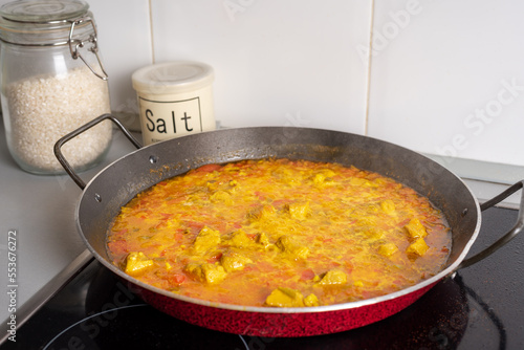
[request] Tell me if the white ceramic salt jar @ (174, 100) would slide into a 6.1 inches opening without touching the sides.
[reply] yep
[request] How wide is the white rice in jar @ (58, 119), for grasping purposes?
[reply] 4.4 inches
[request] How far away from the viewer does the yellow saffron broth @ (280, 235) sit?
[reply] 31.4 inches
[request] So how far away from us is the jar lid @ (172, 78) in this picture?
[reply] 36.6 inches
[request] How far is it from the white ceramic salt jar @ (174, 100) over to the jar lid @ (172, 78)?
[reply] 1.2 inches
